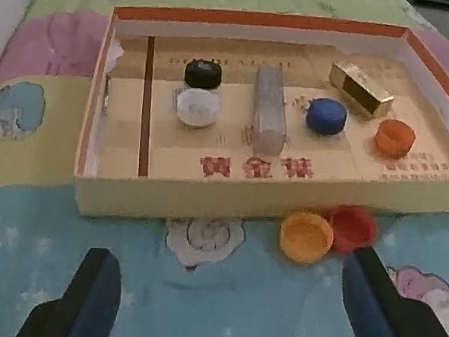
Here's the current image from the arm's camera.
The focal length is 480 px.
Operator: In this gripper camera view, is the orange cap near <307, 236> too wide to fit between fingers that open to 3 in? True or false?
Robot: False.
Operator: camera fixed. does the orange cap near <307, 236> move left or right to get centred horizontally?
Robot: left
